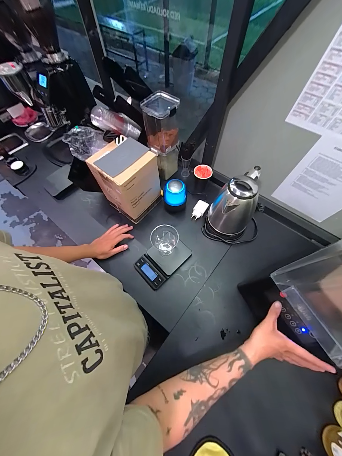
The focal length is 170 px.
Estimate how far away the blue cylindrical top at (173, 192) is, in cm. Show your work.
Edges: (175, 178), (175, 206)
True span ≈ 11.0 cm
Span in pixels = 206 − 178 = 28 px
Depth = focal length × true span ÷ span in pixels = 170 × 11.0 ÷ 28 = 66.8 cm
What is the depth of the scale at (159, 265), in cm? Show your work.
Edges: (143, 279), (181, 241)
True span ≈ 20.1 cm
Span in pixels = √((181 − 143)² + (279 − 241)²) = 54 px
Depth = focal length × true span ÷ span in pixels = 170 × 20.1 ÷ 54 = 63.3 cm
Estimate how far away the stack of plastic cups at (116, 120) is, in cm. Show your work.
Edges: (90, 114), (141, 131)
True span ≈ 19.3 cm
Span in pixels = √((141 − 90)² + (131 − 114)²) = 54 px
Depth = focal length × true span ÷ span in pixels = 170 × 19.3 ÷ 54 = 60.8 cm
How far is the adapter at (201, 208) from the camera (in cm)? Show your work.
Edges: (202, 200), (191, 218)
True span ≈ 9.0 cm
Span in pixels = √((202 − 191)² + (218 − 200)²) = 21 px
Depth = focal length × true span ÷ span in pixels = 170 × 9.0 ÷ 21 = 72.9 cm
